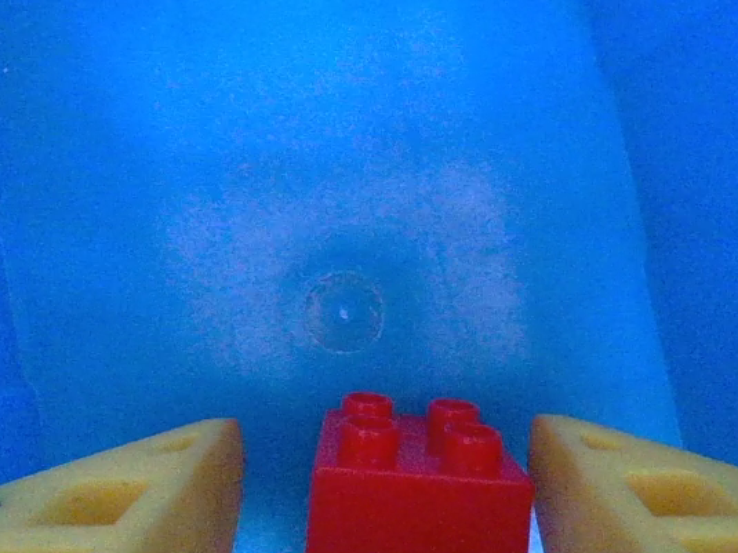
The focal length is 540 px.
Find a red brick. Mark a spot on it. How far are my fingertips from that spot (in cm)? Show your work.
Where the fingertips would meet: pixel (384, 447), depth ≈ 9.3 cm
Red brick: pixel (418, 499), depth ≈ 7.3 cm
Forward = object depth - fingertip depth = 7.3 - 9.3 = -2.0 cm
Right of the fingertips ≈ 0.4 cm
Down from the fingertips ≈ 0.0 cm
Total distance = sqrt(forward^2 + right^2 + down^2) = sqrt((-2.0)^2 + 0.4^2 + 0.0^2) = 2.0 cm
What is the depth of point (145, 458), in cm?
7.5
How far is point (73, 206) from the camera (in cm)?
10.7
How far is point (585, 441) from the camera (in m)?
0.078
